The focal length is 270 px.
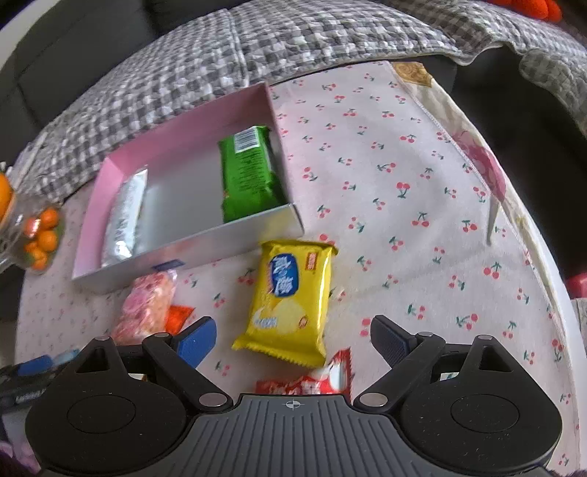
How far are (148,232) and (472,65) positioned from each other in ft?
1.740

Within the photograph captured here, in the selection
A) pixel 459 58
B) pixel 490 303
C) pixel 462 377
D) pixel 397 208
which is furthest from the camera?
pixel 459 58

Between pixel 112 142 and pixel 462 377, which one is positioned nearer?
pixel 462 377

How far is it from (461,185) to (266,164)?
17.4 centimetres

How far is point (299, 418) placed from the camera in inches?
2.02

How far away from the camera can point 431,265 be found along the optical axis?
0.620 feet

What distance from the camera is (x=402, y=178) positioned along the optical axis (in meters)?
0.228

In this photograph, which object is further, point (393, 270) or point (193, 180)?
point (193, 180)

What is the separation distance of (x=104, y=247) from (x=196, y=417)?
0.268m

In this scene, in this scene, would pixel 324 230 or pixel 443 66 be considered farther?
pixel 443 66

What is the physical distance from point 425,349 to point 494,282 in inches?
5.67

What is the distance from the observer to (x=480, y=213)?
0.637 feet

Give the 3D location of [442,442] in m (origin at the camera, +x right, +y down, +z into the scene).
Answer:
(0.029, 0.037, 0.039)

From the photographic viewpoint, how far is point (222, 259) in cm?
23.5

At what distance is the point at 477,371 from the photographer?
59 mm

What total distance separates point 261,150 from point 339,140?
91mm

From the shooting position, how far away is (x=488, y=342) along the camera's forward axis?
0.074 m

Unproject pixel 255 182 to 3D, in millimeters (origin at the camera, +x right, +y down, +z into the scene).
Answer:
(-30, -55, 207)

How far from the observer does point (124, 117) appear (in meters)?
0.320

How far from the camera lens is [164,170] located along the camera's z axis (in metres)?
0.314

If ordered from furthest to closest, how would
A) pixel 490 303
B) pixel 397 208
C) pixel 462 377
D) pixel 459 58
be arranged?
1. pixel 459 58
2. pixel 397 208
3. pixel 490 303
4. pixel 462 377

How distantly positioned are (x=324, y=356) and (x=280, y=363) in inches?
1.41

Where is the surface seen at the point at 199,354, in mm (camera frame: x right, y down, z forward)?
(-41, 43, 106)
